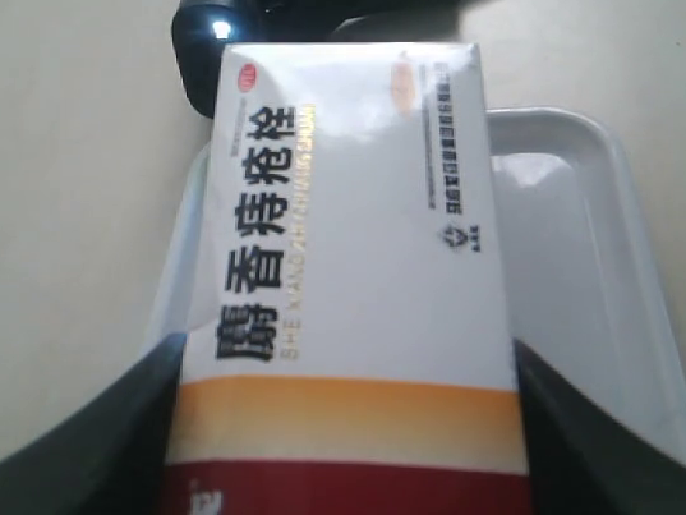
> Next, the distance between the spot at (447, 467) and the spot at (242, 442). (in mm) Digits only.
28
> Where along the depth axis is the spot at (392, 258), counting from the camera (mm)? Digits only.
102
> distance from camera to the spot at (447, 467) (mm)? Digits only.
88
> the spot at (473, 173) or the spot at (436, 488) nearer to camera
spot at (436, 488)
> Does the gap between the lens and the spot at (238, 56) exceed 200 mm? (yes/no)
No.
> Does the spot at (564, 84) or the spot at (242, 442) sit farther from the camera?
spot at (564, 84)
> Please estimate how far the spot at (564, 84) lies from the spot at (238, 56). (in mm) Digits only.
233
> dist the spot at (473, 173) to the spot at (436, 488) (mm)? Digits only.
51
